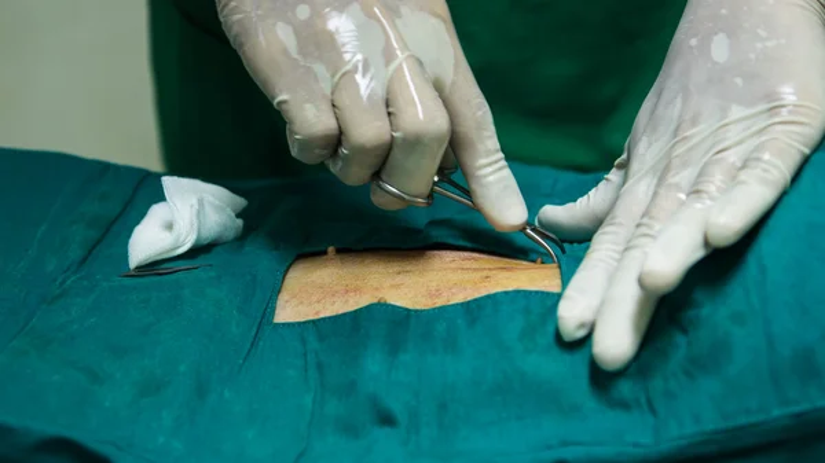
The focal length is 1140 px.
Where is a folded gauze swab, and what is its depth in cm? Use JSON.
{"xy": [186, 220], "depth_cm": 55.5}
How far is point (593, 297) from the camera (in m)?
0.479
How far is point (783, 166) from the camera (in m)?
0.472
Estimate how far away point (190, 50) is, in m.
0.714
